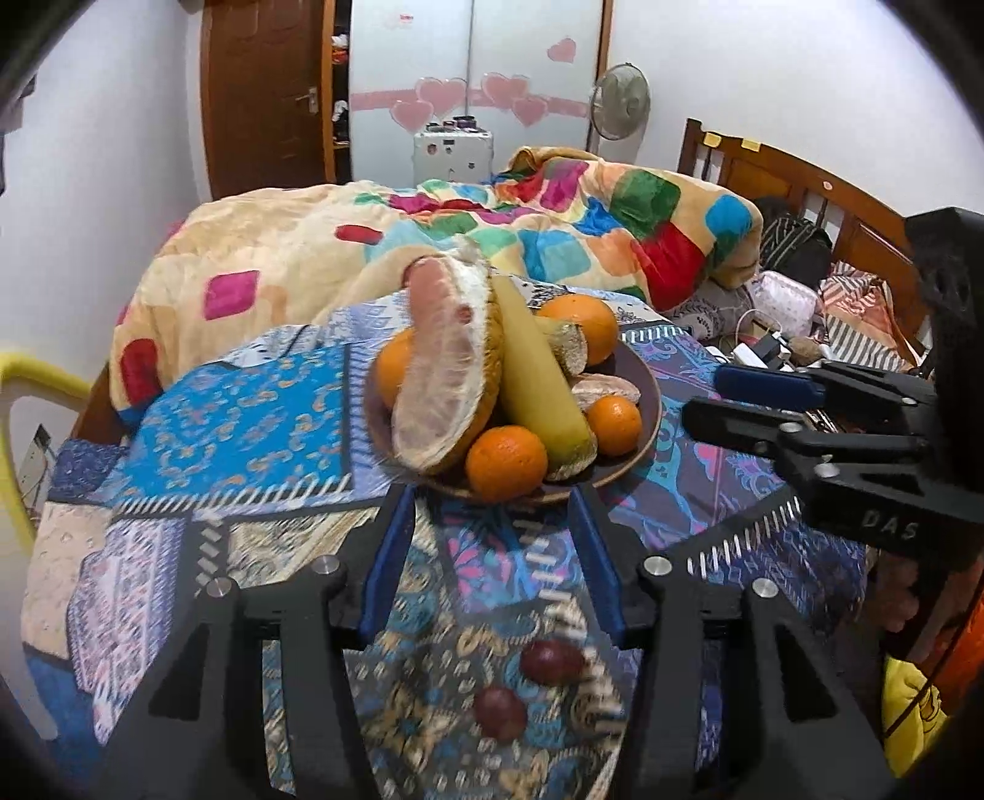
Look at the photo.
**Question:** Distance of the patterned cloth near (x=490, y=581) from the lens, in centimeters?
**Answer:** 16.2 cm

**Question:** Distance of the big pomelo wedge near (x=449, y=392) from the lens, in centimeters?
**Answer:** 16.9 cm

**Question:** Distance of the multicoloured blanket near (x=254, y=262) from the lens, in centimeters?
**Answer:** 47.2 cm

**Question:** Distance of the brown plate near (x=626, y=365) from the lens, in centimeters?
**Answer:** 26.7 cm

